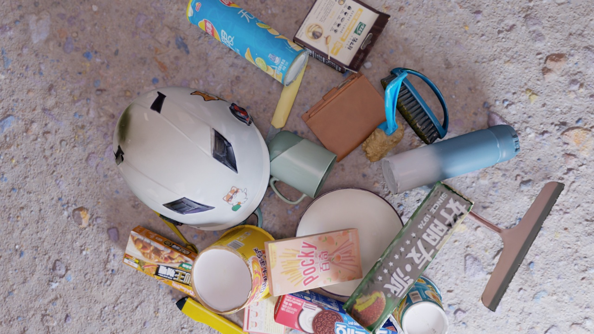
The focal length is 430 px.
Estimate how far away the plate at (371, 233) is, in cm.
74.5
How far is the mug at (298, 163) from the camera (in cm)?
72.5
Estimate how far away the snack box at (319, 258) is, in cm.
68.7
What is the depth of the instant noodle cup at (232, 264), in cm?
70.4
